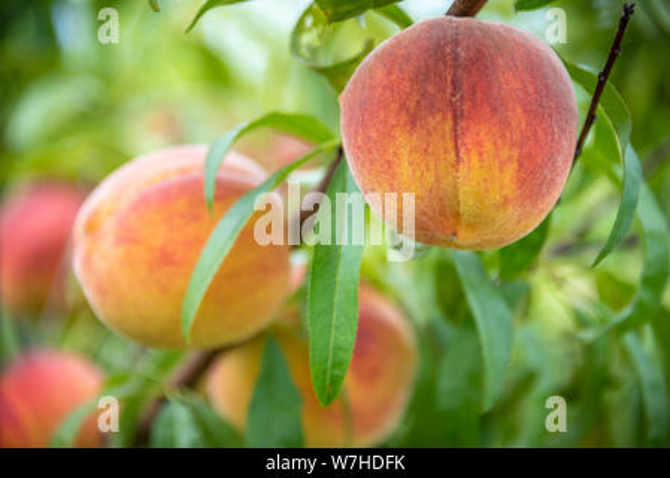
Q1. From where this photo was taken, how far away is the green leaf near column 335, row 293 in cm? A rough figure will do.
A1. Roughly 36 centimetres from the viewpoint.

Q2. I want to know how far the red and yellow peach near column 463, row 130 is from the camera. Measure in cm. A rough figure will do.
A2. Around 32 centimetres.

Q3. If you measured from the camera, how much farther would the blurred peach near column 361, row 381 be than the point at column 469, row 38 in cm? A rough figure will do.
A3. By about 15 centimetres.

